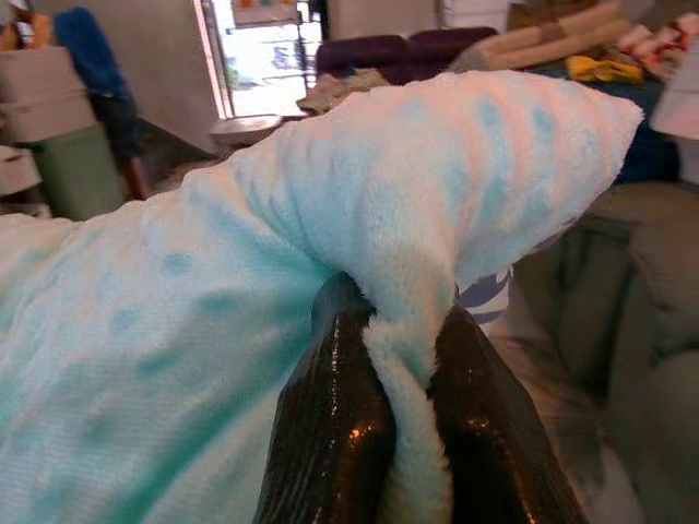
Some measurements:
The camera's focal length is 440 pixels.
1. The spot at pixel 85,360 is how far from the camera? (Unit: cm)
Depth: 9.6cm.
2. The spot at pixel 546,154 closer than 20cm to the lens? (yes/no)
Yes
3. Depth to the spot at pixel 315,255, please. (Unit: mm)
Around 102mm.
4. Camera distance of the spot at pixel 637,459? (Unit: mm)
That's 865mm.
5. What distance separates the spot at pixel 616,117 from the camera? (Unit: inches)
Estimated at 4.7in.
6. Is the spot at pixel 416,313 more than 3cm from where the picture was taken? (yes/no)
Yes
